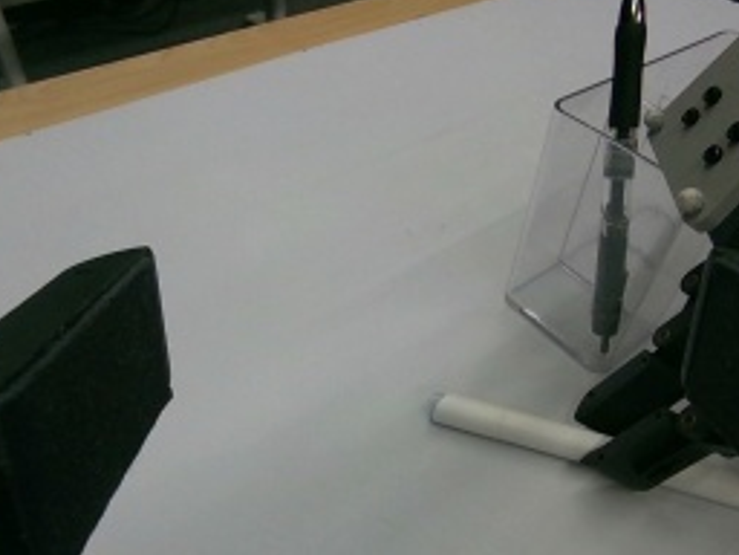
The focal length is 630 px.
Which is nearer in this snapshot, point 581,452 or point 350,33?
point 581,452

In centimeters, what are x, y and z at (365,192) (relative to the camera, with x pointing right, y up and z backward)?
(-0.2, 4.9, -36.5)

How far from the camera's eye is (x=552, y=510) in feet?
0.749

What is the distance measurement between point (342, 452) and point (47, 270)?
177 millimetres

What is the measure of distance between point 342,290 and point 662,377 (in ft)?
0.489

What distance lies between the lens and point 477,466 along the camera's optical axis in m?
0.240

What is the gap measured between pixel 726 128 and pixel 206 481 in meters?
0.203

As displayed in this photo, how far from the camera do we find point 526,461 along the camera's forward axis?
0.242 meters

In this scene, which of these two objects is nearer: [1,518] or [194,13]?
[1,518]

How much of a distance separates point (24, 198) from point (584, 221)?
0.969ft

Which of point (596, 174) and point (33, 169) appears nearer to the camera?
point (596, 174)

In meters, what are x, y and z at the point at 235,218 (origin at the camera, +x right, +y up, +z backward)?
(-0.073, 0.032, -0.345)

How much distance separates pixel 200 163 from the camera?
0.380 m

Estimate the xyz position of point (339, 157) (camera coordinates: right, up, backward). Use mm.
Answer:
(-18, 73, -388)

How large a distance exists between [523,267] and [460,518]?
115 millimetres

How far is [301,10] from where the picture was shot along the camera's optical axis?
2138 millimetres

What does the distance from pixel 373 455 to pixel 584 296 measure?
109mm

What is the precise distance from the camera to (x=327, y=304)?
300 millimetres

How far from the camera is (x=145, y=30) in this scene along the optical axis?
6.696 ft

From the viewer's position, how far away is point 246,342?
0.282 metres

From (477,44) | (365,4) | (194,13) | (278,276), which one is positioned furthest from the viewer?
(194,13)

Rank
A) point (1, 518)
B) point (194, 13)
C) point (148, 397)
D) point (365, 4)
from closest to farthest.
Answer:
point (1, 518) → point (148, 397) → point (365, 4) → point (194, 13)

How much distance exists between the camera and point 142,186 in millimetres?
363
